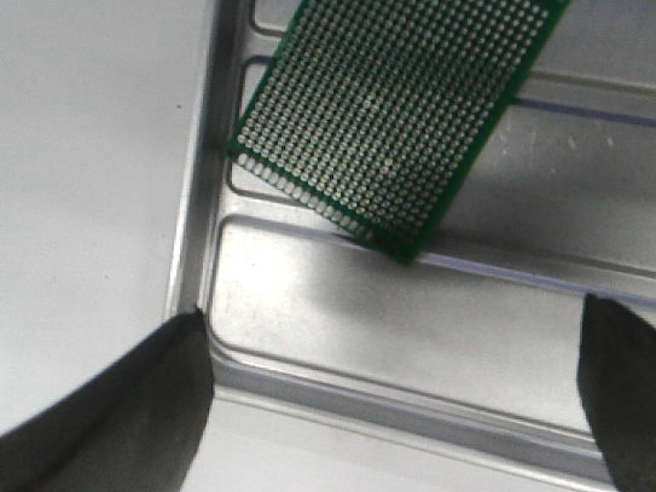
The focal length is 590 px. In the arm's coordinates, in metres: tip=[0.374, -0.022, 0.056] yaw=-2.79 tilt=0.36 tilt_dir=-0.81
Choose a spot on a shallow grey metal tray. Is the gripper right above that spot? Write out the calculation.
Shallow grey metal tray: pixel (621, 183)
Going straight down, the gripper lands at: (421, 300)
Error right in the picture ≈ 0.051 m
Error up in the picture ≈ 0.031 m
Picture right, in the arm's axes = (cos(yaw), sin(yaw)) = (cos(-2.79), sin(-2.79)) = (-0.939, -0.344)
Picture up, in the arm's axes = (-sin(yaw), cos(yaw)) = (0.344, -0.939)
Move = error right * picture right + error up * picture up = 0.051 * (-0.939, -0.344) + 0.031 * (0.344, -0.939) = (-0.037, -0.047) m
Target = tip + move = (0.374, -0.022) + (-0.037, -0.047) = (0.337, -0.069) m
Distance to move = sqrt((-0.037)^2 + (-0.047)^2) = 0.060 m
Lined up (within 0.02 m)? 0.060 >= 0.02, so no
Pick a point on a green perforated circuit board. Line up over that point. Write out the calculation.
Green perforated circuit board: pixel (417, 33)
Going straight down, the gripper lands at: (421, 300)
Error right in the picture ≈ 0.001 m
Error up in the picture ≈ 0.071 m
Picture right, in the arm's axes = (cos(yaw), sin(yaw)) = (cos(-2.79), sin(-2.79)) = (-0.939, -0.344)
Picture up, in the arm's axes = (-sin(yaw), cos(yaw)) = (0.344, -0.939)
Move = error right * picture right + error up * picture up = 0.001 * (-0.939, -0.344) + 0.071 * (0.344, -0.939) = (0.023, -0.067) m
Target = tip + move = (0.374, -0.022) + (0.023, -0.067) = (0.397, -0.089) m
Distance to move = sqrt(0.023^2 + (-0.067)^2) = 0.071 m
Lined up before moving (within 0.02 m)? 0.071 >= 0.02, so no
